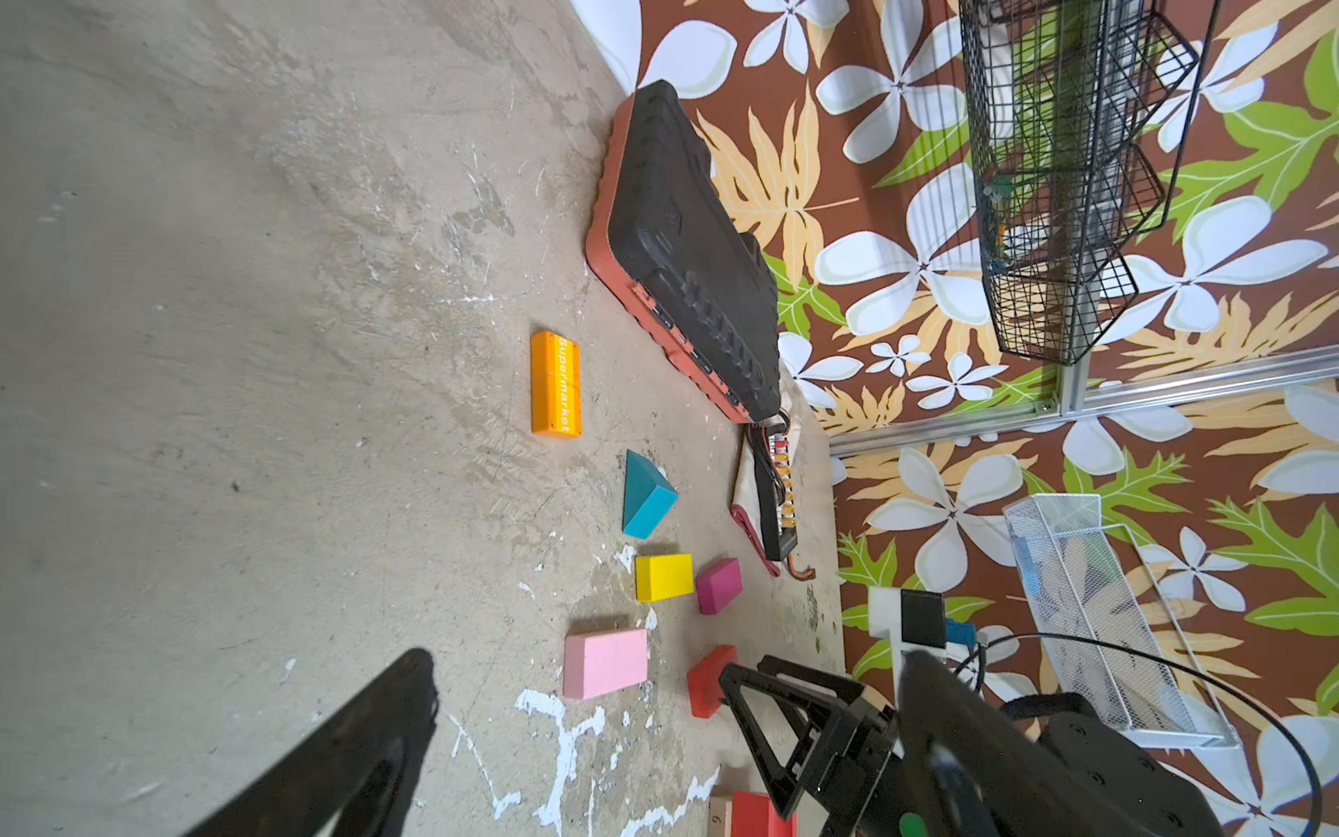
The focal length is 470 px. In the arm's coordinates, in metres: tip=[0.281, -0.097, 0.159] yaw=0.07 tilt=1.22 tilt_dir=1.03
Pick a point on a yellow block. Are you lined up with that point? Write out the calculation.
Yellow block: at (555, 356)
Where the gripper would land if it went straight down: (304, 666)
Error right in the image ≈ 0.085 m
Error up in the image ≈ 0.153 m
Image right, in the arm's axes = (cos(yaw), sin(yaw)) = (cos(0.07), sin(0.07)) = (0.998, 0.070)
Image up, in the arm's axes = (-sin(yaw), cos(yaw)) = (-0.070, 0.998)
Move = error right · image right + error up · image up = 0.085 · (0.998, 0.070) + 0.153 · (-0.070, 0.998) = (0.074, 0.159) m
Target = tip + move = (0.281, -0.097) + (0.074, 0.159) = (0.355, 0.062) m
Length of the move = √(0.074² + 0.159²) = 0.175 m
Lined up (within 0.02 m)? 0.175 ≥ 0.02, so no
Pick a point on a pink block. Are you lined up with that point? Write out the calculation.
Pink block: at (607, 658)
Where the gripper would land if it went straight down: (304, 666)
Error right in the image ≈ 0.149 m
Error up in the image ≈ -0.002 m
Image right, in the arm's axes = (cos(yaw), sin(yaw)) = (cos(0.07), sin(0.07)) = (0.998, 0.070)
Image up, in the arm's axes = (-sin(yaw), cos(yaw)) = (-0.070, 0.998)
Move = error right · image right + error up · image up = 0.149 · (0.998, 0.070) + (-0.002) · (-0.070, 0.998) = (0.149, 0.008) m
Target = tip + move = (0.281, -0.097) + (0.149, 0.008) = (0.430, -0.089) m
Length of the move = √(0.149² + 0.008²) = 0.149 m
Lined up (within 0.02 m)? 0.149 ≥ 0.02, so no
